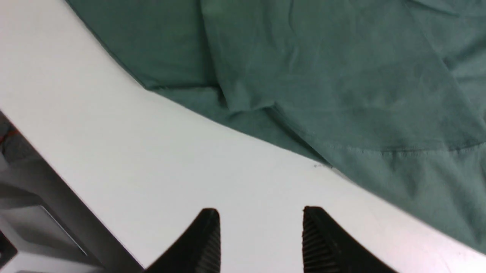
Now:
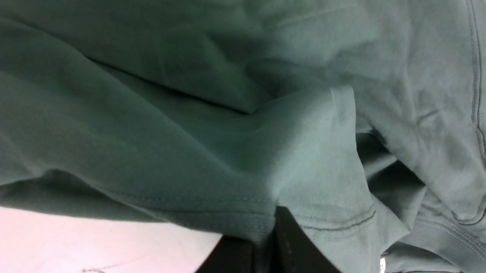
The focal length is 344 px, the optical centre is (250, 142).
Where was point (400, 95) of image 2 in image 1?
out of view
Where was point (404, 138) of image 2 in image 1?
out of view
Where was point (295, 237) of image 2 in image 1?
on the gripper
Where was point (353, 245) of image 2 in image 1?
out of view
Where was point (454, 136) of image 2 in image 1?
out of view
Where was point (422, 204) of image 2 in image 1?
out of view
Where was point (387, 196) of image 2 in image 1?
out of view
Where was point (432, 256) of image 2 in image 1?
out of view
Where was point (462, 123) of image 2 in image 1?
out of view
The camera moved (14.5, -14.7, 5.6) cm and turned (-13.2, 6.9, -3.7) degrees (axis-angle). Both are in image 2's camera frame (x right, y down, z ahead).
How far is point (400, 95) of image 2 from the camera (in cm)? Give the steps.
Same point in image 1: out of view, so can't triangulate
Depth: about 26.6 cm
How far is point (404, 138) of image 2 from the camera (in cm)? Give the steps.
Same point in image 1: out of view, so can't triangulate
Depth: about 26.8 cm
